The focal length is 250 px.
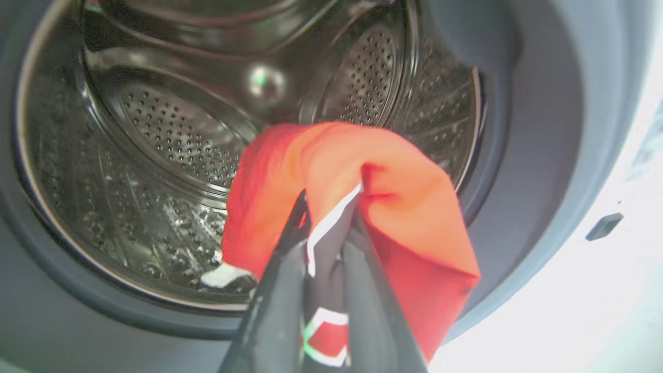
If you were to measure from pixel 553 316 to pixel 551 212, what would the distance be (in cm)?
13.8

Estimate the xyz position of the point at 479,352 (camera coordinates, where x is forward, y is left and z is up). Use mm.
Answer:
(251, -152, -174)

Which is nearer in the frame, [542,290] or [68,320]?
[68,320]

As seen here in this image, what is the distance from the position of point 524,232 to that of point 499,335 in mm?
127

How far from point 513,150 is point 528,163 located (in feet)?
0.044

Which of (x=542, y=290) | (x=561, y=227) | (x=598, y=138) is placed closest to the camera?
(x=598, y=138)

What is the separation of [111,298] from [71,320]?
35 millimetres

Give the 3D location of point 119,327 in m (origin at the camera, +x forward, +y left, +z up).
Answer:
(0.160, 0.136, -0.096)

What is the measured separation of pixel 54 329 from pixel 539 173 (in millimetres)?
287

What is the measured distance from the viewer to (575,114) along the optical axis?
0.119 metres

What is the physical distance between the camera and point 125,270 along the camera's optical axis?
7.49 inches

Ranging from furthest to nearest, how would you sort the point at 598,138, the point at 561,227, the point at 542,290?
the point at 542,290
the point at 561,227
the point at 598,138

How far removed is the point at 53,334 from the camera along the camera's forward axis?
0.118 metres

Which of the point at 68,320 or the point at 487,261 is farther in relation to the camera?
the point at 487,261

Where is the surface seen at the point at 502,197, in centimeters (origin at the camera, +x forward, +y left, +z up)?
(19.9, -13.7, -1.4)

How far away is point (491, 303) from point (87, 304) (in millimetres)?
281

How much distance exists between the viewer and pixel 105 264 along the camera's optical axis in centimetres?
17.0

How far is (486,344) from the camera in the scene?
0.801 feet

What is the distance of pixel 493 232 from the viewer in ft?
0.689

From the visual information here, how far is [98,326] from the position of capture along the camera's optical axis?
14.4 centimetres

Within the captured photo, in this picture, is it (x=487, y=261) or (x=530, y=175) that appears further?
(x=487, y=261)

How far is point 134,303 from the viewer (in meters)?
0.181

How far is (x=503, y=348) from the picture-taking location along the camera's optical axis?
24.8 centimetres
